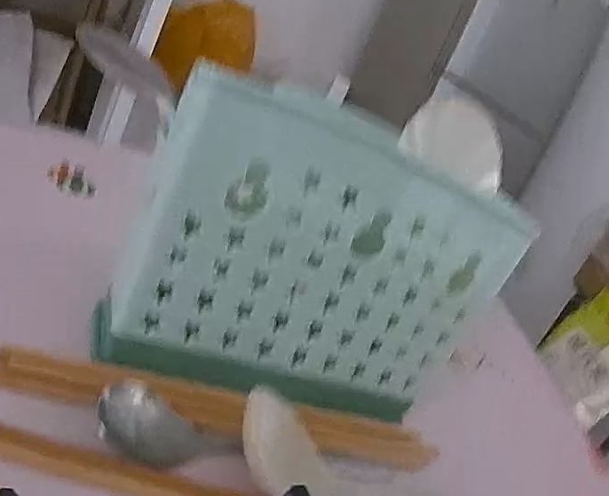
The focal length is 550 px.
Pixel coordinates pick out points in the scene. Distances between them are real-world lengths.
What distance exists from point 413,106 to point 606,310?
0.931 meters

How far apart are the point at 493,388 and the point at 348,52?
79.09 inches

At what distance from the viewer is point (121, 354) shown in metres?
0.230

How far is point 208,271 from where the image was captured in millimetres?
224

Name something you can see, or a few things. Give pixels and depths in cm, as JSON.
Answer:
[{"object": "white plate", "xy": [453, 142], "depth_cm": 28.1}, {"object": "metal spoon", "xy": [151, 422], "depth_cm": 20.0}, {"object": "white ceramic spoon", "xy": [284, 453], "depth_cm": 22.0}, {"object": "grey fridge", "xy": [497, 13], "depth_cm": 167.9}, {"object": "mint-green perforated basket", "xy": [315, 267], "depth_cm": 23.8}]

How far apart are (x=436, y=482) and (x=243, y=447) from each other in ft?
0.410

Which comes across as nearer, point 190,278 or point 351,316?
point 190,278

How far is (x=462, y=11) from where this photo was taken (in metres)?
1.707

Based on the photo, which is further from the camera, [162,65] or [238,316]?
[162,65]

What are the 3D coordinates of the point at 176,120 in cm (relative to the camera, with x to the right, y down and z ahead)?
(-4.6, -5.0, 20.1)

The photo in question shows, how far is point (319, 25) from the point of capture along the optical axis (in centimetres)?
212.2

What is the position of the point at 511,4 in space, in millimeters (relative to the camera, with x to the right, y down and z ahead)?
(760, -856, 1674)

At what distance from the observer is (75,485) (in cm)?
17.1

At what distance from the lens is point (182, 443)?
8.18 inches

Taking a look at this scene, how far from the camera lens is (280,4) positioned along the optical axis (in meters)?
2.040

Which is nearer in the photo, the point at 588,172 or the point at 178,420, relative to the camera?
the point at 178,420

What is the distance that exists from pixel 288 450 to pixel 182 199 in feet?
0.373

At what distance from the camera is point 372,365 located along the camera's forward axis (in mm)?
278
